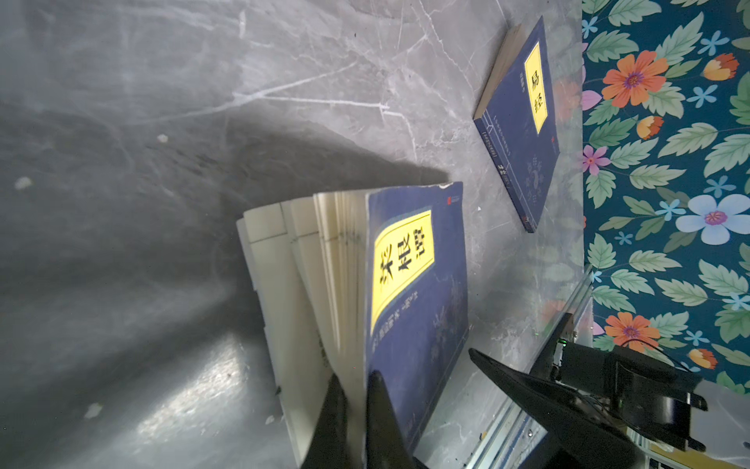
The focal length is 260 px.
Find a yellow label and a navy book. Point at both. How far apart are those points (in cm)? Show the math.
Yellow label: at (535, 80), depth ≈ 29.3 cm
Navy book: at (514, 118), depth ≈ 28.1 cm
Difference in the image plane ≈ 5.4 cm
Depth difference = 29.3 - 28.1 = 1.2 cm
Straight-line distance = √(difference in the image plane² + depth difference²) = √(5.4² + 1.2²) = 5.5 cm
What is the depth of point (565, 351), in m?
0.408
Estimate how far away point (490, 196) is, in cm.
28.0
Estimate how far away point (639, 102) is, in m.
0.508
